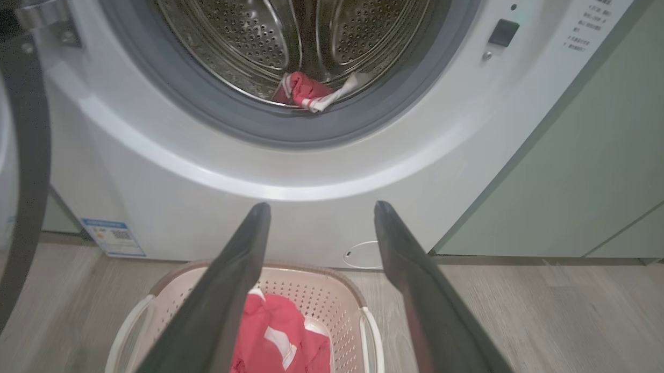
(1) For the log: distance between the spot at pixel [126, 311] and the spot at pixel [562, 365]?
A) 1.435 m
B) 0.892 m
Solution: B
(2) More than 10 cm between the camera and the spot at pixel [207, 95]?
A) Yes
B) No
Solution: A
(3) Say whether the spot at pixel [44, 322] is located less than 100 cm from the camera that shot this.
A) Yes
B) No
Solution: A
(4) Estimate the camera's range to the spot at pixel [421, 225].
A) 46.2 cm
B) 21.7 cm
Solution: A
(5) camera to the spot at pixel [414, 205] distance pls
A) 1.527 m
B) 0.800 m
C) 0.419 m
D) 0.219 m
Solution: C
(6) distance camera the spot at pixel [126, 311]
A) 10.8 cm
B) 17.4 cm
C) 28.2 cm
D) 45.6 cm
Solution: D
